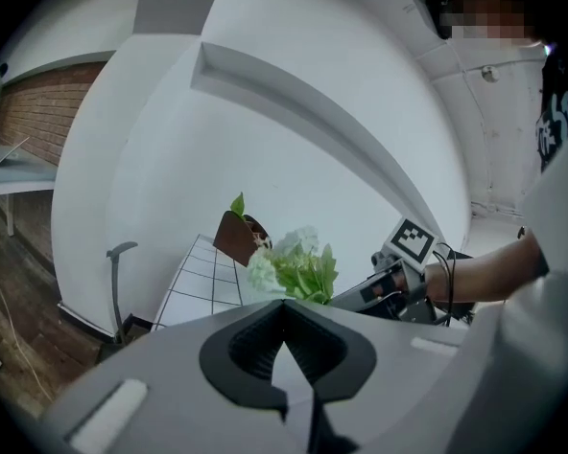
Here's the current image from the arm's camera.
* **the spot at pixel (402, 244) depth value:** 16.6 cm
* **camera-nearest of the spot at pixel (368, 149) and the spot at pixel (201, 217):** The spot at pixel (201, 217)
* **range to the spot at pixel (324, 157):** 70.8 cm
